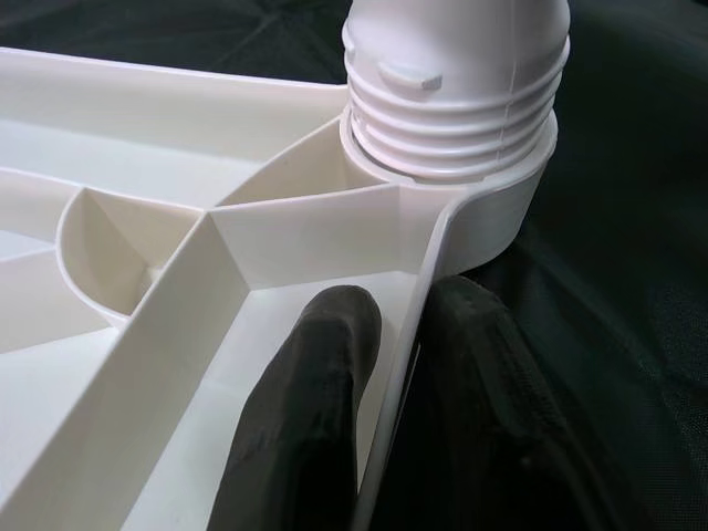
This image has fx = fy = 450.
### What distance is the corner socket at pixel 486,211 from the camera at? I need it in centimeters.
11.5

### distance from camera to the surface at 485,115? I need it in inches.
3.9

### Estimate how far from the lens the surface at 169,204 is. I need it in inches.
5.2

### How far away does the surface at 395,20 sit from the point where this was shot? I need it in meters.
0.092

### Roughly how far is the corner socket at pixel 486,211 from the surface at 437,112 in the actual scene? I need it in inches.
1.2

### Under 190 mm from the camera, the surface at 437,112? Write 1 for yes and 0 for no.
1

